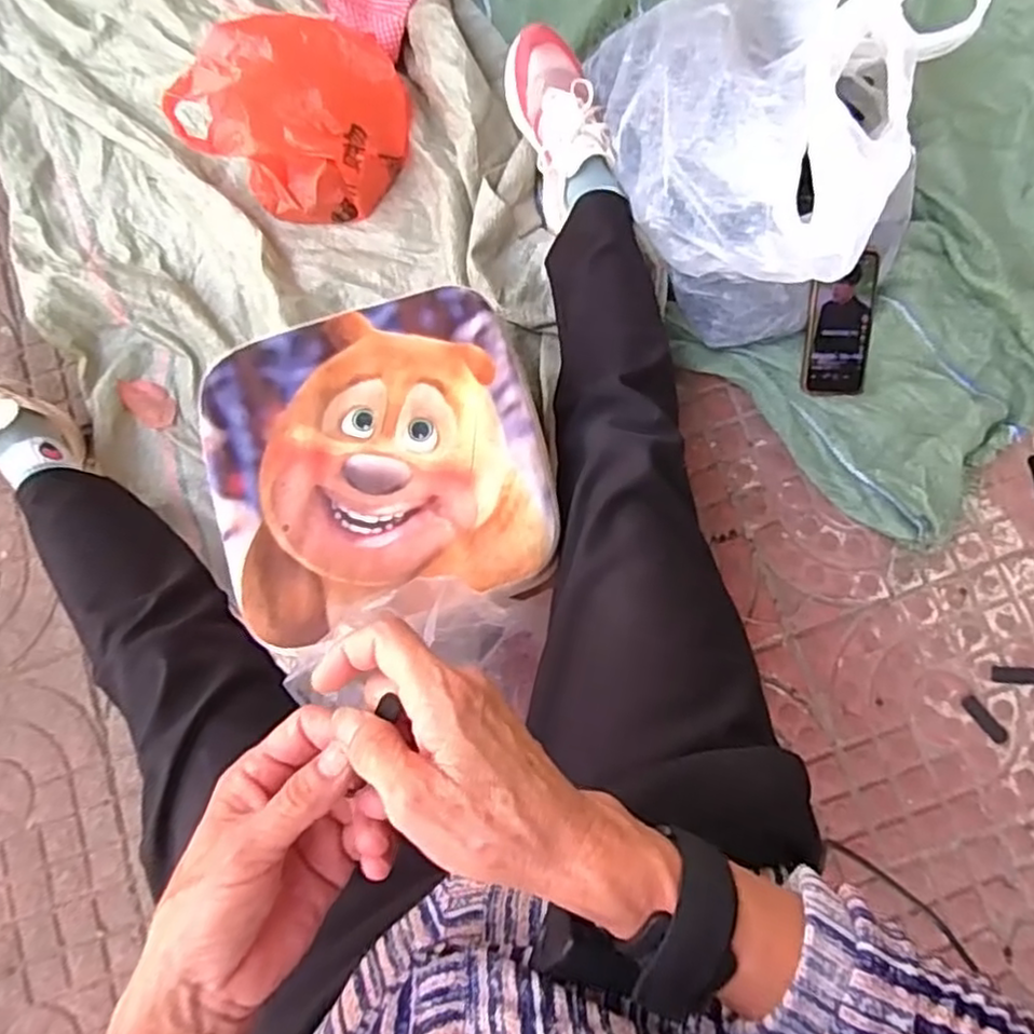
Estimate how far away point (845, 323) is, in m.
0.80
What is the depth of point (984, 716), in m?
0.75
